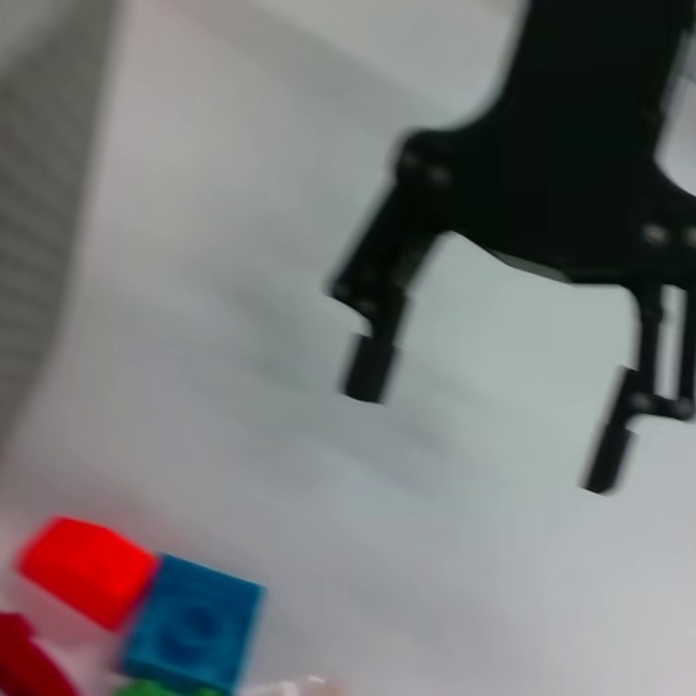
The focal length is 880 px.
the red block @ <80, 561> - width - 2.1 cm
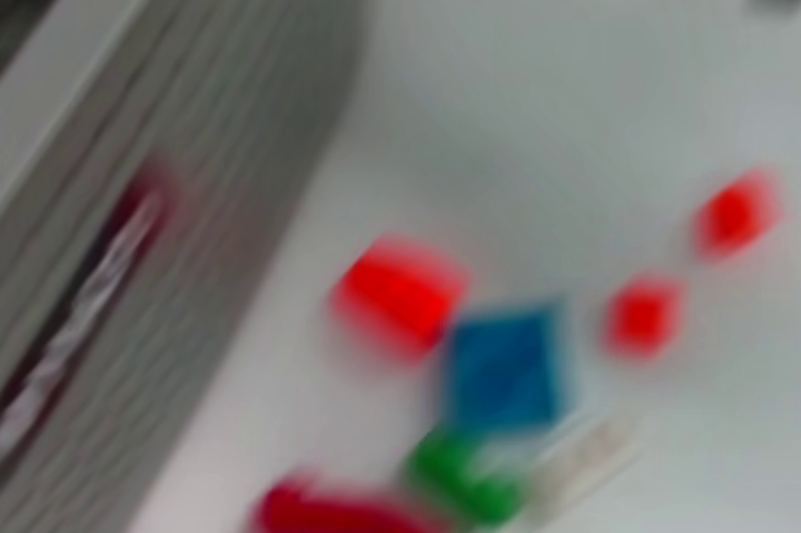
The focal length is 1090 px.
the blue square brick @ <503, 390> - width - 2.9 cm
